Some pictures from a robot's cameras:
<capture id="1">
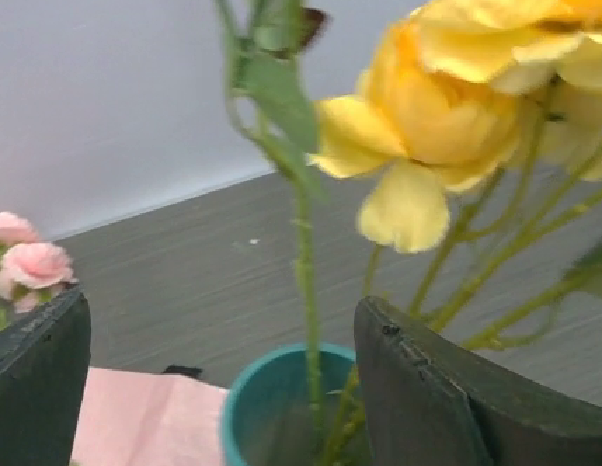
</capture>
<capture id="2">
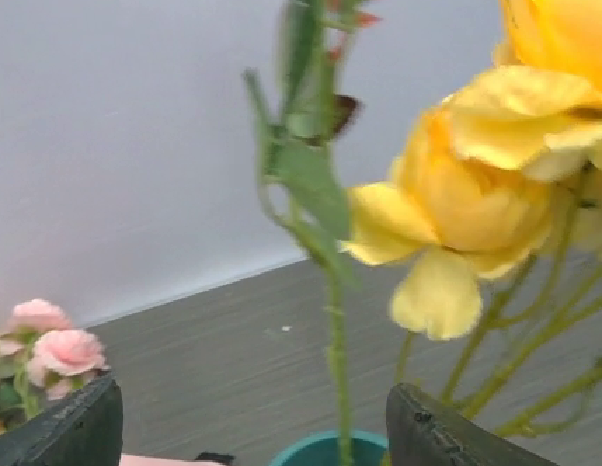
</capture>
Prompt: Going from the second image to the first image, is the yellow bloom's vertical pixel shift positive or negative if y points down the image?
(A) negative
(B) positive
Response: A

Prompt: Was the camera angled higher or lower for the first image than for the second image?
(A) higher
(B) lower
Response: B

